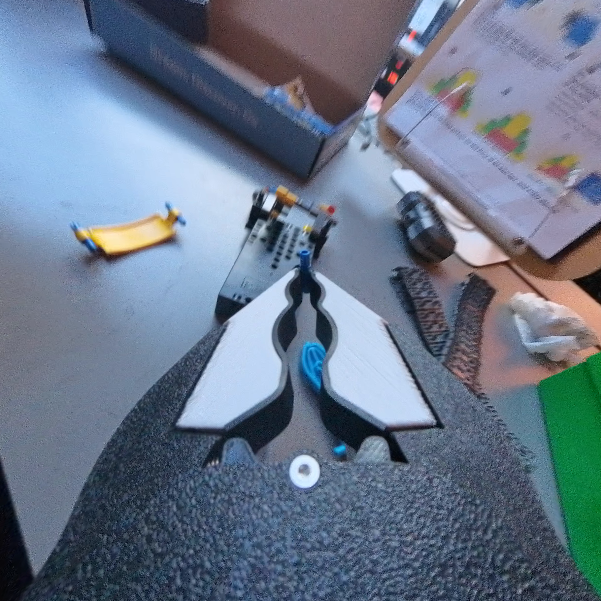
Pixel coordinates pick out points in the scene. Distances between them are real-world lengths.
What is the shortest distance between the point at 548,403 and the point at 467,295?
0.13 metres

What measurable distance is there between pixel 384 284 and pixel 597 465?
0.715 ft

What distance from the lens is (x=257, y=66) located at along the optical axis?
0.48 meters

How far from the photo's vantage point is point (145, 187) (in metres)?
0.24

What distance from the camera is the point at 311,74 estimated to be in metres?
0.46

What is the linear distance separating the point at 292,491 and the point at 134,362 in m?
0.15

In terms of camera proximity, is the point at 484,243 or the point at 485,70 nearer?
the point at 485,70

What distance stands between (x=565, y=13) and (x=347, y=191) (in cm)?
28.9

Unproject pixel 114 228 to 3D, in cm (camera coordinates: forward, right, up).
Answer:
(20.1, -13.7, 5.4)

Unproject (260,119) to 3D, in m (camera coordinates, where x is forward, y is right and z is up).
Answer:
(0.321, -0.047, 0.217)

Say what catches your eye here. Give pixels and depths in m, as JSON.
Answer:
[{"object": "grey tabletop", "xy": [75, 128], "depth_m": 0.251}, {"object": "small blue pin", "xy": [303, 263], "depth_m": 0.130}, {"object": "open cardboard box", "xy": [229, 97], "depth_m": 0.319}]

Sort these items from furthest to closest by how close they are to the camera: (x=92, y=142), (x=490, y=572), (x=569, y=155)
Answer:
(x=569, y=155)
(x=92, y=142)
(x=490, y=572)

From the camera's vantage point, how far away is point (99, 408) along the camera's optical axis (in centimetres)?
14.2

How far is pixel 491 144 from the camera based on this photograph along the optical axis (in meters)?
0.32

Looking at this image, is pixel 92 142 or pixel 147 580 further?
pixel 92 142

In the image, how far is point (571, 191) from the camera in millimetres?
291

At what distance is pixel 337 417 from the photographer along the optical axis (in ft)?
0.23

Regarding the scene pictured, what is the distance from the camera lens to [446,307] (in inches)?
12.09
